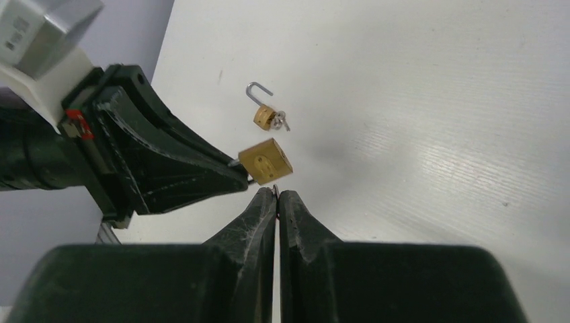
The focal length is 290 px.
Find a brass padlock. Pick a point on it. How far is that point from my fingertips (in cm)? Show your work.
Where the fingertips would meet: pixel (277, 195), depth ≈ 14.9 cm
Brass padlock: pixel (264, 161), depth ≈ 22.8 cm
Ahead = object depth - fingertip depth = 22.8 - 14.9 = 7.9 cm
Right of the fingertips ≈ -1.2 cm
Down from the fingertips ≈ -1.7 cm
Straight-line distance = sqrt(ahead^2 + right^2 + down^2) = sqrt(7.9^2 + (-1.2)^2 + (-1.7)^2) = 8.2 cm
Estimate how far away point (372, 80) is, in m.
0.319
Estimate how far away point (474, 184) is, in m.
0.246
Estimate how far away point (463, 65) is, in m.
0.264
